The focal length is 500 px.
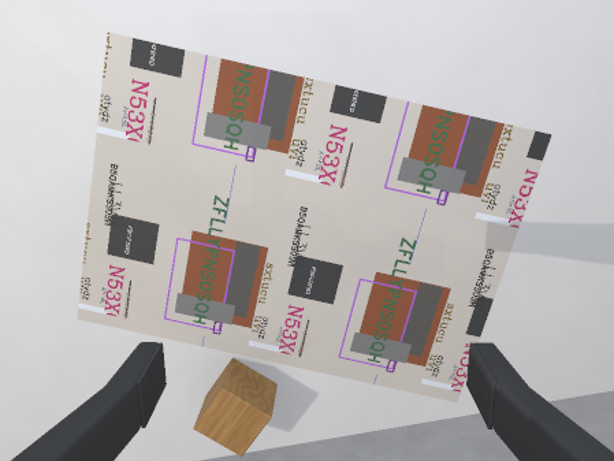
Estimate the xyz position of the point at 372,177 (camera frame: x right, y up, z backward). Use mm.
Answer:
(45, 36, -340)

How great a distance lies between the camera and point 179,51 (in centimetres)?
32.0

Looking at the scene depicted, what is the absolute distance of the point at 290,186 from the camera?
344 millimetres

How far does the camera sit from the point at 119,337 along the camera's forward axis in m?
0.385

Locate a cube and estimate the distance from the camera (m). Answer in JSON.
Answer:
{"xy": [237, 406], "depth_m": 0.351}

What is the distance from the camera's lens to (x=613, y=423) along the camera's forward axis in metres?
0.788

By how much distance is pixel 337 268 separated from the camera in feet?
1.183

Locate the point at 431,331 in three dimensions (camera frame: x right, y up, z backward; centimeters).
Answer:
(9.2, -7.5, -37.2)

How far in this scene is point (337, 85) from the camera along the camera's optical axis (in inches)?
12.70

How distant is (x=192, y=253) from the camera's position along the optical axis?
362 millimetres

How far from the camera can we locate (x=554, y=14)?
0.305 meters
